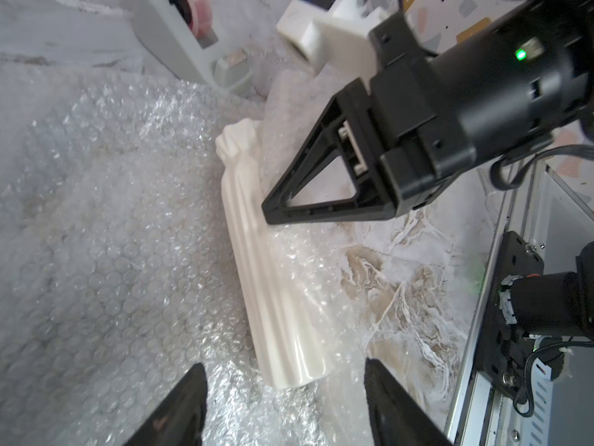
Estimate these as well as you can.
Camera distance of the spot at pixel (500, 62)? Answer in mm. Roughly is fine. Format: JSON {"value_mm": 103}
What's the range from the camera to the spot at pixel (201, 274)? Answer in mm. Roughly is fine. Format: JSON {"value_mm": 199}
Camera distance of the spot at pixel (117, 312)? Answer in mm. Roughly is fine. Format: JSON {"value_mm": 171}
